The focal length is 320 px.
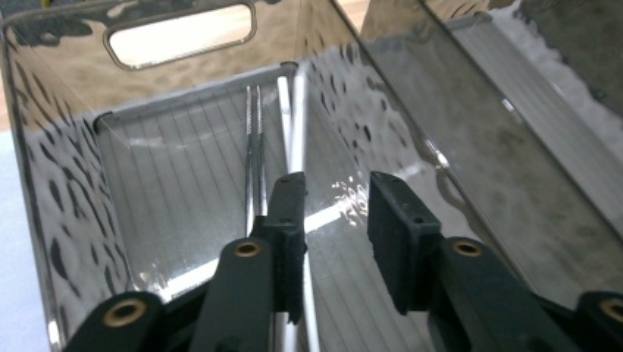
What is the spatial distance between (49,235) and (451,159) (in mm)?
209

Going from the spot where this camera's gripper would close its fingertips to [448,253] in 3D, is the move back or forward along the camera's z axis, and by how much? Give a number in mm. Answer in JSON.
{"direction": "back", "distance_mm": 46}

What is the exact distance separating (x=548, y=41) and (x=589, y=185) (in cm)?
12.6

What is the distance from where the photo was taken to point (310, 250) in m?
0.189

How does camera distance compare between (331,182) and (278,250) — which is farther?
(331,182)

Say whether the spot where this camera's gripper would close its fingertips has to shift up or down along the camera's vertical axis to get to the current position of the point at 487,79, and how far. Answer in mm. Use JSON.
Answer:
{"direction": "up", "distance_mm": 57}

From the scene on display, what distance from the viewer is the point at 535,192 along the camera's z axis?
15.9 centimetres

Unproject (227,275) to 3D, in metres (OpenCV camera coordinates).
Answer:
(-0.017, 0.020, 0.063)

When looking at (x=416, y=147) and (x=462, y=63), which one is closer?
(x=416, y=147)

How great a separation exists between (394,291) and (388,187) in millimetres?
29

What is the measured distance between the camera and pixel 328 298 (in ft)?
0.589

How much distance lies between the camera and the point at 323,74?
8.37 inches

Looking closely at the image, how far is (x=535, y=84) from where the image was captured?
27.5cm

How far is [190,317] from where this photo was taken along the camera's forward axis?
0.215ft

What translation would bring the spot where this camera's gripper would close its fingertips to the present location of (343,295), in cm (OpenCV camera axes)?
(0.8, 6.1, 6.8)

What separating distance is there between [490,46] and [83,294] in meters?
0.342

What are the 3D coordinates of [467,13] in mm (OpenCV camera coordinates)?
(147, -153, 298)

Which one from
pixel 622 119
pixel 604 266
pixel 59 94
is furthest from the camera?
pixel 622 119

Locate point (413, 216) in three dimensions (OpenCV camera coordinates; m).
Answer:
(0.025, 0.010, 0.077)

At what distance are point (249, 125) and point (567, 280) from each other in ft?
0.664

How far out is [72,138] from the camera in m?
0.167

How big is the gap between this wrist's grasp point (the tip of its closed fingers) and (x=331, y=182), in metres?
0.096

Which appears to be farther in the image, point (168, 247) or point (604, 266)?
point (168, 247)

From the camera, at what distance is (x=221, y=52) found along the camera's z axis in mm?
212

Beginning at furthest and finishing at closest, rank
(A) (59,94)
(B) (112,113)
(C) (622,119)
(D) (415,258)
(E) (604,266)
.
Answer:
(C) (622,119) → (B) (112,113) → (A) (59,94) → (E) (604,266) → (D) (415,258)

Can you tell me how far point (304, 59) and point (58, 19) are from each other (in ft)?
0.467

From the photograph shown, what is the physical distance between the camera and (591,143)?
254 millimetres
